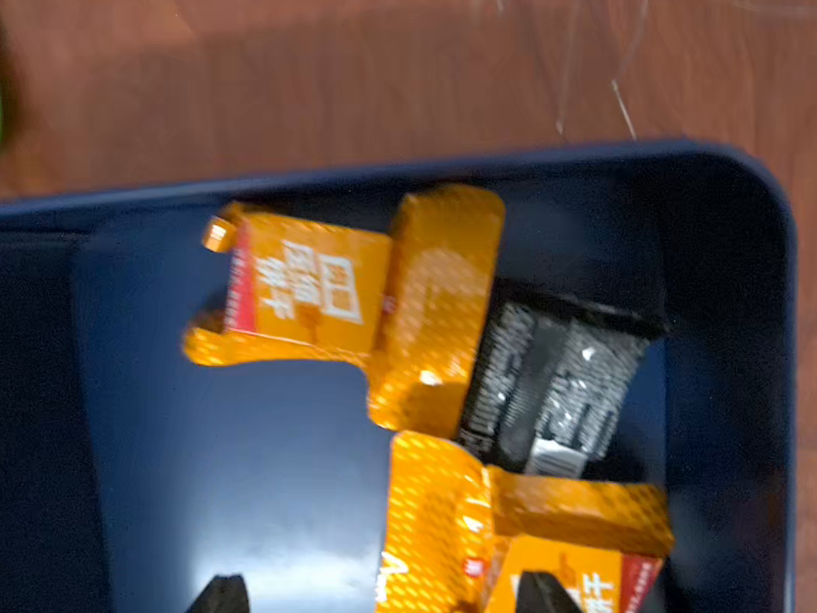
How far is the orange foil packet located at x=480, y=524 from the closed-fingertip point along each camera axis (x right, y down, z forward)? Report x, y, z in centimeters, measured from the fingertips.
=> (2.4, 0.3, 4.8)
